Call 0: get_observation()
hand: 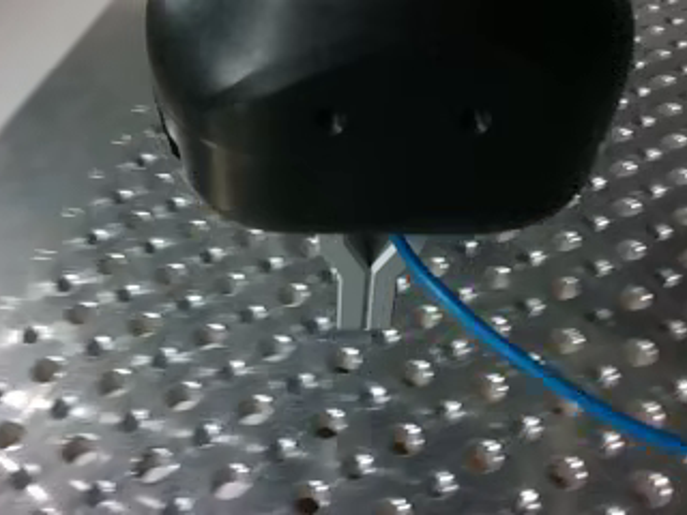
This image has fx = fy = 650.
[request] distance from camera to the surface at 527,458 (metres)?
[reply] Maybe 0.165 meters.
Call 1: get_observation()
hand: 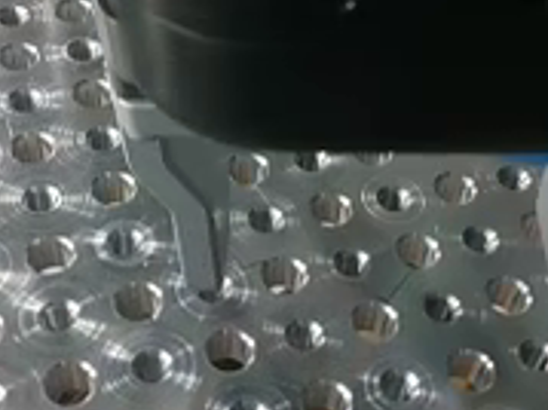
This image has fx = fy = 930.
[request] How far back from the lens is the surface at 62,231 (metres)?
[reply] Maybe 0.185 meters.
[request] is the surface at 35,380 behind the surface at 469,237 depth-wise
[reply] No
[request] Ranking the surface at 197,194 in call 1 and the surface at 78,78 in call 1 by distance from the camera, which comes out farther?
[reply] The surface at 78,78 in call 1 is further away.
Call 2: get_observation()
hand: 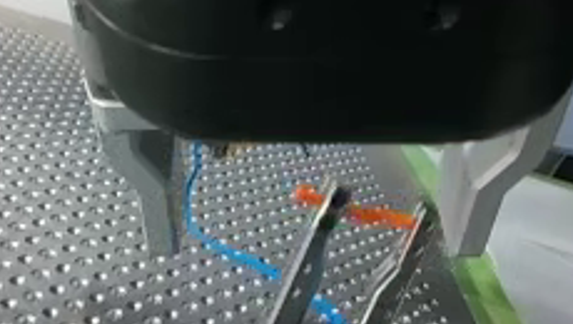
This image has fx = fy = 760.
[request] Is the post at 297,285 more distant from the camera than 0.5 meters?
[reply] No
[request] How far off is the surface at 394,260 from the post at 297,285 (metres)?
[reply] 0.025 meters or so.
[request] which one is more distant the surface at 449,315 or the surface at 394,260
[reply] The surface at 449,315, by depth.
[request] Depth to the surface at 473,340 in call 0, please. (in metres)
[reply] It's about 0.189 meters away.
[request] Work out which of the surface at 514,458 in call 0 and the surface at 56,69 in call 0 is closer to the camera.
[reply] the surface at 514,458 in call 0
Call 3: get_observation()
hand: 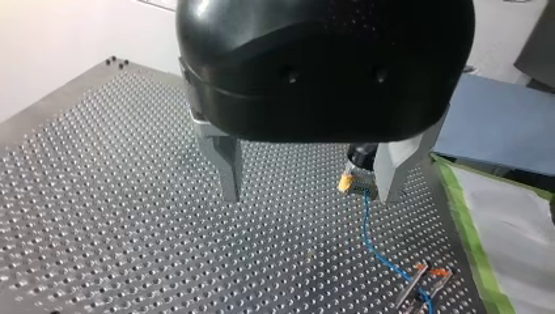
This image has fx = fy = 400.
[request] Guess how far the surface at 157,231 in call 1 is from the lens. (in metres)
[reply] 0.187 meters.
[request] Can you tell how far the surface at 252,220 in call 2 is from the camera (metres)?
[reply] Its depth is about 0.527 meters.
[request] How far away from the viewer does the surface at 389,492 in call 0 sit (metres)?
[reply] It's 0.159 meters away.
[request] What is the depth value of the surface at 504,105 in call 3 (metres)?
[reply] Looks like 1.256 meters.
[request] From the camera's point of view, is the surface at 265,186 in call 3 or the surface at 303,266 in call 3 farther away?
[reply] It would be the surface at 265,186 in call 3.
